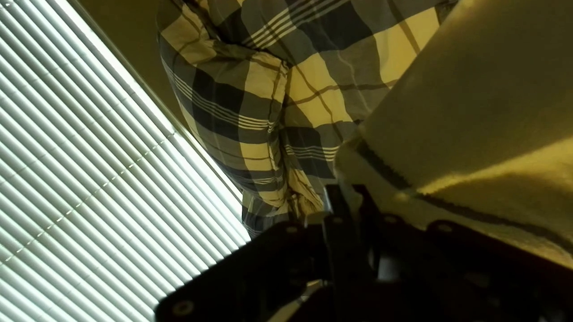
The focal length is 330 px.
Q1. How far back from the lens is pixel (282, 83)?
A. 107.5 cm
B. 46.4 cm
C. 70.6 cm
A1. C. 70.6 cm

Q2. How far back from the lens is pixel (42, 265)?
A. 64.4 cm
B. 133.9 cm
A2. B. 133.9 cm

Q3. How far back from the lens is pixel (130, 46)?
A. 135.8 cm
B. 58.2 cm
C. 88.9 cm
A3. A. 135.8 cm

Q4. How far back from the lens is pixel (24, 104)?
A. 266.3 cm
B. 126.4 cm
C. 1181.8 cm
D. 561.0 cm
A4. B. 126.4 cm

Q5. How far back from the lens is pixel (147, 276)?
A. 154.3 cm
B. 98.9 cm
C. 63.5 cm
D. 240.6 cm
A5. A. 154.3 cm

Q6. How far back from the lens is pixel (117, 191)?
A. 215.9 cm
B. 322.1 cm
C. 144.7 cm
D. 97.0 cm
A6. C. 144.7 cm

